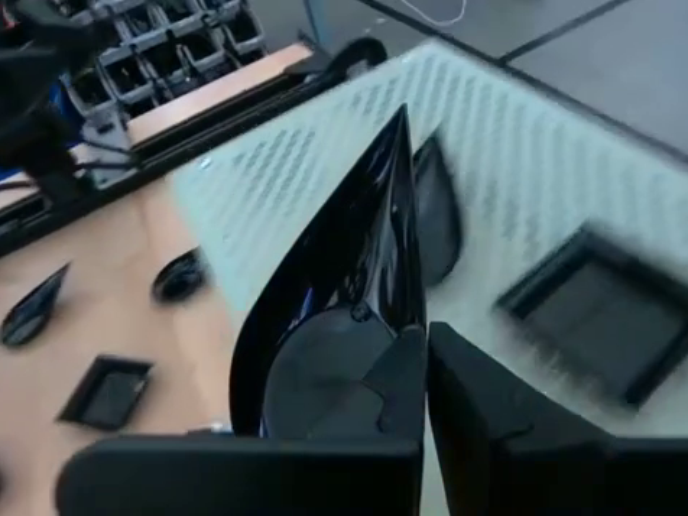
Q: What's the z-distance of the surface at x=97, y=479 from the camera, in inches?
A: 1.4 inches.
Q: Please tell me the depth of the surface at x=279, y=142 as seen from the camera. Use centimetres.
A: 32.5 centimetres.
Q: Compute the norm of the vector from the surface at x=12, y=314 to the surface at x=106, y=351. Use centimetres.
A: 12.8 centimetres.
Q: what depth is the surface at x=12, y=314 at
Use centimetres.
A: 49.0 centimetres.
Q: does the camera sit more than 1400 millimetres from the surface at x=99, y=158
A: No.
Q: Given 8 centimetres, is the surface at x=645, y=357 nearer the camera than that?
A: No.
